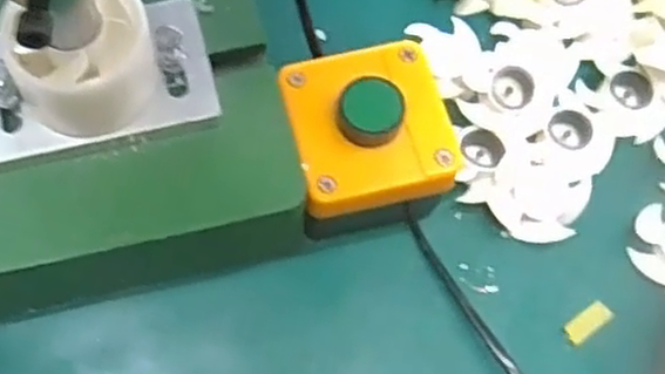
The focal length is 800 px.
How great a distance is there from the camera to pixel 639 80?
16.36 inches

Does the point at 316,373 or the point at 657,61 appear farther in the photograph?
the point at 657,61

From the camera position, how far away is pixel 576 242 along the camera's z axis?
1.293 feet

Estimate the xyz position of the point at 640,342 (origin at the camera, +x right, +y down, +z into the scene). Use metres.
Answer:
(0.139, 0.071, 0.380)

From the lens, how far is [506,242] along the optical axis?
1.290 feet

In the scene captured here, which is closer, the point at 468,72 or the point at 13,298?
the point at 13,298

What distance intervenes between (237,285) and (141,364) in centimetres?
5.6

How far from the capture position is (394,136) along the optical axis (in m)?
0.35

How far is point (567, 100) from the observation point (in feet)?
1.36

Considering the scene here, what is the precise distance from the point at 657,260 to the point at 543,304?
0.190ft

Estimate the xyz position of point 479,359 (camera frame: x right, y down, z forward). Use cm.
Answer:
(6.5, 7.8, 37.1)

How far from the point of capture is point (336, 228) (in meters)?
0.38

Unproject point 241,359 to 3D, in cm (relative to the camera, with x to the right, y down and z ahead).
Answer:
(-4.1, 7.7, 35.7)

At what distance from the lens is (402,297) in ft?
1.25

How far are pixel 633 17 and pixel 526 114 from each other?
0.08 meters

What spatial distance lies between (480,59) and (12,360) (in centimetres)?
26.9

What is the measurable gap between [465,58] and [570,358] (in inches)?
6.00

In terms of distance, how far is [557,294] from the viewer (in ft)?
1.27

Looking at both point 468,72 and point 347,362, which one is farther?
point 468,72

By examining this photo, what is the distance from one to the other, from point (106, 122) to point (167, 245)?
0.257 feet

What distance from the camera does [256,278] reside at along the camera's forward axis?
1.219 feet
